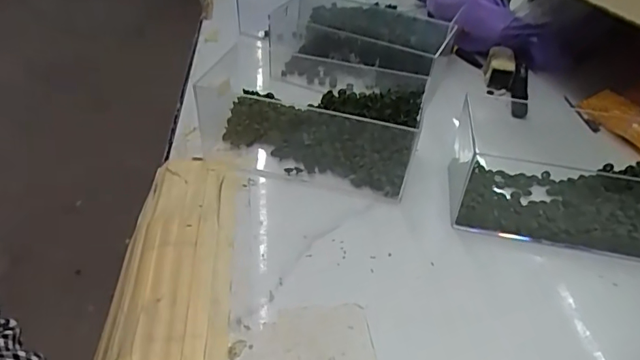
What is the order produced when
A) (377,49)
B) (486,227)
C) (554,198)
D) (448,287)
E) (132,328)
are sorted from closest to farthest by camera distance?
1. (132,328)
2. (448,287)
3. (486,227)
4. (554,198)
5. (377,49)

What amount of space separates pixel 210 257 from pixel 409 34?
1.125 feet

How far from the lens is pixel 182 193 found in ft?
1.246

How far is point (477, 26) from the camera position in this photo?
583mm

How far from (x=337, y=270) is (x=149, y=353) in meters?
0.130

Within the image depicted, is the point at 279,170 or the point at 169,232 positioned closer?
the point at 169,232

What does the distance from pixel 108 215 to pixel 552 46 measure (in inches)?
55.24

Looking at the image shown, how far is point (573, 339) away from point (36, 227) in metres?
1.705

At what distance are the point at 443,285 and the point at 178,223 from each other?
189 mm

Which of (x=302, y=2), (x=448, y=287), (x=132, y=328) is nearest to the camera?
(x=132, y=328)

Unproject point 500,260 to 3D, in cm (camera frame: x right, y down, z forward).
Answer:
(12.8, 5.7, 34.6)

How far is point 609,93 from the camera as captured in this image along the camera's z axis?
51.4 cm

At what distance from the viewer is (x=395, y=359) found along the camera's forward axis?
0.288 m

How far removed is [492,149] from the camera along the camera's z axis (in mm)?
476

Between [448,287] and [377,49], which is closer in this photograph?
[448,287]

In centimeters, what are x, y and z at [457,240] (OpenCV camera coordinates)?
(10.2, 4.4, 36.1)

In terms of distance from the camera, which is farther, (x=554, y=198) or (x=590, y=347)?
(x=554, y=198)

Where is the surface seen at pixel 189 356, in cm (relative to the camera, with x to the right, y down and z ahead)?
(-7.3, 9.8, 27.1)

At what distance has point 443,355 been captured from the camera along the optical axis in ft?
0.954

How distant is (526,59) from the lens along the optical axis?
57.9 centimetres

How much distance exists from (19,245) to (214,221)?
1628mm

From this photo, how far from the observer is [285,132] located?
432 mm

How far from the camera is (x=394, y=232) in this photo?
1.192 feet
